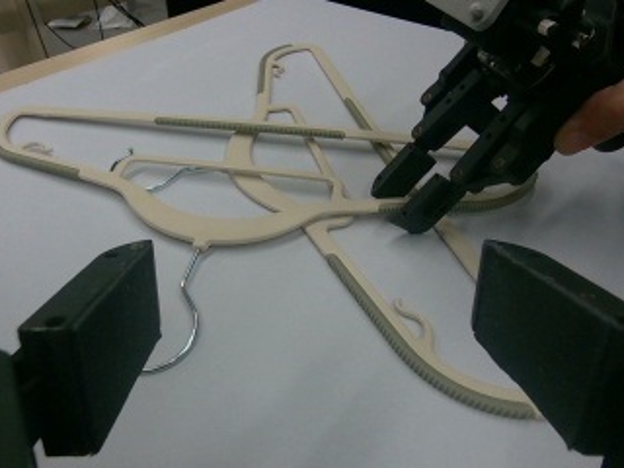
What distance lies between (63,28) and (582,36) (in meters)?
2.51

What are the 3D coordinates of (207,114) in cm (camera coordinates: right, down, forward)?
(-9.0, -10.3, 35.7)

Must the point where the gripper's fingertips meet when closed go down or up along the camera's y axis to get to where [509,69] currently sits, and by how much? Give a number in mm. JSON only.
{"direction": "up", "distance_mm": 88}

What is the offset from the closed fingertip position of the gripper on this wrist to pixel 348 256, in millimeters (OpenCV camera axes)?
(19, 5, 133)

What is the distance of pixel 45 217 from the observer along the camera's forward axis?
0.26 metres

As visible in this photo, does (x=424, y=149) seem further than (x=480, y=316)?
Yes

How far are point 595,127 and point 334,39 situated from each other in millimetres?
352

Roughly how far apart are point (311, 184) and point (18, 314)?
0.621 feet

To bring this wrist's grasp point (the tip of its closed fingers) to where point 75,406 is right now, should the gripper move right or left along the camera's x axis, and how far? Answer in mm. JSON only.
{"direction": "left", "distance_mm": 40}

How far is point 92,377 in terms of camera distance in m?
0.07

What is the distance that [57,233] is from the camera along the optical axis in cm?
24.6

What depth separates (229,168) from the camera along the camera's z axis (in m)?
0.30

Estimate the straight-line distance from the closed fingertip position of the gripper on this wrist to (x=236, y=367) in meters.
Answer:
0.10

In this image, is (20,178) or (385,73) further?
(385,73)

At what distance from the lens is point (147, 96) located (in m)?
0.37

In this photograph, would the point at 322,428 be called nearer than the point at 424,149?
Yes

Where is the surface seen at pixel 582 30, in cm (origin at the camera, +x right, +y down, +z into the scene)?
(11.7, -8.9, 19.2)

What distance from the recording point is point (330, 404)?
184 millimetres

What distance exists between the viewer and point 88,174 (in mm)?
282

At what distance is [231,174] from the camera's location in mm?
297

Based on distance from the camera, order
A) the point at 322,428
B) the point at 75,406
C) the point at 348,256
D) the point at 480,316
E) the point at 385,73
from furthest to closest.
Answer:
the point at 385,73
the point at 348,256
the point at 322,428
the point at 480,316
the point at 75,406

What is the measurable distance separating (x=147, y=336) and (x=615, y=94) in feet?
0.72

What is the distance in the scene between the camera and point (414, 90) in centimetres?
40.6

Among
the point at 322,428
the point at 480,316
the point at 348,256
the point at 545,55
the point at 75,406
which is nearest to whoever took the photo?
the point at 75,406

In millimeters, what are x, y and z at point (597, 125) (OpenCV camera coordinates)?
(131, -50, 203)

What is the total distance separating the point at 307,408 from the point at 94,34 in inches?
93.28

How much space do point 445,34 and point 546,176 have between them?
0.28 meters
